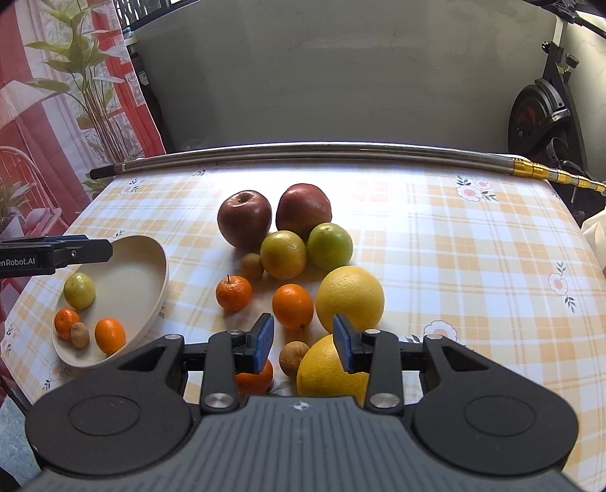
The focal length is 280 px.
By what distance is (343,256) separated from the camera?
0.26m

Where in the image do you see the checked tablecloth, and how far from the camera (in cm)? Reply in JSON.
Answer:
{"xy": [474, 265], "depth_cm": 25.7}

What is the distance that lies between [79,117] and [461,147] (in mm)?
1669

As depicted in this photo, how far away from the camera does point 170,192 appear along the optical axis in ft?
1.50

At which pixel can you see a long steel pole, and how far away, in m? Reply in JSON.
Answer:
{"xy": [341, 151], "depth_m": 0.432}

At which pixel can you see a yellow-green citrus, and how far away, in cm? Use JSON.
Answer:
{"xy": [78, 290], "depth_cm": 27.4}

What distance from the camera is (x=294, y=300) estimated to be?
0.756 feet

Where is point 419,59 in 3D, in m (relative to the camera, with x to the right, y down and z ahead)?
(0.539, -0.868, 0.984)

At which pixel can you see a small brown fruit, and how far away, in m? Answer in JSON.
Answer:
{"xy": [80, 334], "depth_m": 0.240}

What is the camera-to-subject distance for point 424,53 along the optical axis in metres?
0.95

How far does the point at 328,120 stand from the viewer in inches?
53.07

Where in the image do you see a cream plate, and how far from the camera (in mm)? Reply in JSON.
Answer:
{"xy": [148, 272], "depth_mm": 319}

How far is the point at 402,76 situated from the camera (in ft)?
3.52

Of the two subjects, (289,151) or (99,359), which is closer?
(99,359)

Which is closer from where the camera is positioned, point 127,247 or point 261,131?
point 127,247

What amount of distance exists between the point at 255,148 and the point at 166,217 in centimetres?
19.3

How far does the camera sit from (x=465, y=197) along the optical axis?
330 millimetres

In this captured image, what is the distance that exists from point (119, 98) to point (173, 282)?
89.0cm

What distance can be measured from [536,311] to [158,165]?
684 millimetres

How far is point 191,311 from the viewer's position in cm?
27.6

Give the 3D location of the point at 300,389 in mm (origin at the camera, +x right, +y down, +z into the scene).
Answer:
(0, 93, 172)

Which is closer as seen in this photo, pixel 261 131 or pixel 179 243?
pixel 179 243
